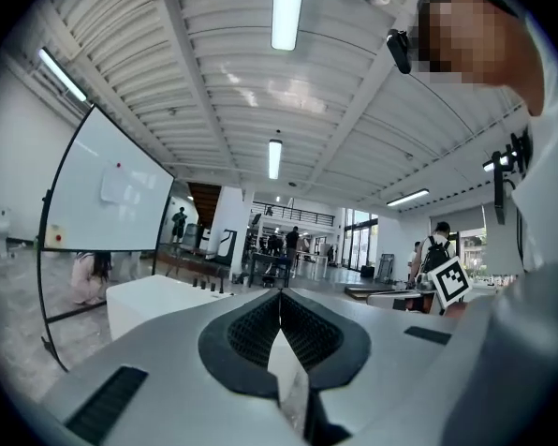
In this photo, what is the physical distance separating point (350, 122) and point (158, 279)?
9.582 ft

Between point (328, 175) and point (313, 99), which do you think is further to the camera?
point (328, 175)

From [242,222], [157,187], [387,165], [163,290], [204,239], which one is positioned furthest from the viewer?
[204,239]

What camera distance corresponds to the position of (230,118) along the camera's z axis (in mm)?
1874

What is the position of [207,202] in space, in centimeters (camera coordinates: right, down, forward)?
(-276.5, -77.1, 510.4)

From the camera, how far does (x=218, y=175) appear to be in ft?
13.193

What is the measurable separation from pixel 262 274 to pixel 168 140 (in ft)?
13.241

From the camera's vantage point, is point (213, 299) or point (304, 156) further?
point (304, 156)

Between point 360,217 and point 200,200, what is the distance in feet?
21.107

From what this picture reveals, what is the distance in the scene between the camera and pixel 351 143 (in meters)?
1.999

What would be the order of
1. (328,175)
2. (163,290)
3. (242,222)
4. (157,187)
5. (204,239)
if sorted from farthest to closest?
(204,239), (242,222), (328,175), (157,187), (163,290)

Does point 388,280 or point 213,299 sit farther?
point 388,280

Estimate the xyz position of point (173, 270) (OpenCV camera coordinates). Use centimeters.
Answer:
(-279.4, 127.3, 317.5)

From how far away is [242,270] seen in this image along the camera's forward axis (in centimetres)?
376.9

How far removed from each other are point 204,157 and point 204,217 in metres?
3.105

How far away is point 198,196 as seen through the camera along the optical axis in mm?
4888

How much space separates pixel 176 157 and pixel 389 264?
7887 millimetres

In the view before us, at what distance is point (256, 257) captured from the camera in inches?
138.73

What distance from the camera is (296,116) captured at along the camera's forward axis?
5.627 feet

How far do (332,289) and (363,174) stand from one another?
3.319 m

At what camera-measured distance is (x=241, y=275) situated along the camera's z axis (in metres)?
3.572

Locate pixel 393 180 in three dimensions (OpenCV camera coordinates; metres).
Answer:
(2.632, -0.966, 2.659)

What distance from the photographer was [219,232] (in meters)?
4.348
